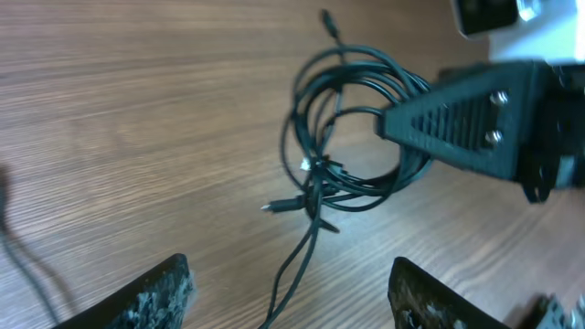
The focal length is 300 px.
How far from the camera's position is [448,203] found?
0.47 meters

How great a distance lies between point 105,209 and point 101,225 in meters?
0.01

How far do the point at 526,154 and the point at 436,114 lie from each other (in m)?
0.05

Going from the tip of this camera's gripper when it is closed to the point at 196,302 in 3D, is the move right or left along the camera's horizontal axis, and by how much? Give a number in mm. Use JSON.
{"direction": "left", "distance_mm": 88}

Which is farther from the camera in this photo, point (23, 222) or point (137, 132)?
point (137, 132)

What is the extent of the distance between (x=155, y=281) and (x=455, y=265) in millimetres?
464

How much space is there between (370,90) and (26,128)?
0.44 m

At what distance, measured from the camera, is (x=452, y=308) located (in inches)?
2.46

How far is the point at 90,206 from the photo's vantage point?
262 millimetres

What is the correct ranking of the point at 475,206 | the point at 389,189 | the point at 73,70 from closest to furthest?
the point at 389,189
the point at 73,70
the point at 475,206

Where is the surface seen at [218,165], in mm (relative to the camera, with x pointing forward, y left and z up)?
(328, 82, 0)

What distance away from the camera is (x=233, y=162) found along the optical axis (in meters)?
0.34

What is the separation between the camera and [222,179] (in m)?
0.32

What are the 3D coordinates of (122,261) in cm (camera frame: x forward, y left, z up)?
(25.8, 14.9, -8.4)

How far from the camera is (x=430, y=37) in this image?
2.099 feet

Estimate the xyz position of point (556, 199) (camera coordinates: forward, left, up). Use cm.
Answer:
(63.0, -56.5, -7.3)

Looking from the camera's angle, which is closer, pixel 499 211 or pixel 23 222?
pixel 23 222

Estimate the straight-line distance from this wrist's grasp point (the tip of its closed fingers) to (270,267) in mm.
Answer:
230

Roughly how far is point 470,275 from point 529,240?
0.641 ft

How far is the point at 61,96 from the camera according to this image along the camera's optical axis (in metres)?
0.28

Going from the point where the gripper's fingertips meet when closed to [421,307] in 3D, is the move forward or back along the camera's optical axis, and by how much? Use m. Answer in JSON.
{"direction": "back", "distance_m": 0.021}

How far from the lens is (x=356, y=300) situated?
13.47 inches

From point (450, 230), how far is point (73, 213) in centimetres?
47.7

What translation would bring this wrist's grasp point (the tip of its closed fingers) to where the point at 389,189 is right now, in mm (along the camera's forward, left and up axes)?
(91, -62, 19)

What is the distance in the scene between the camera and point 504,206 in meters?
0.54

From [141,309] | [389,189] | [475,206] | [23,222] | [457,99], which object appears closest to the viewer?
[141,309]

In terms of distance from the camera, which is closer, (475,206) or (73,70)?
(73,70)
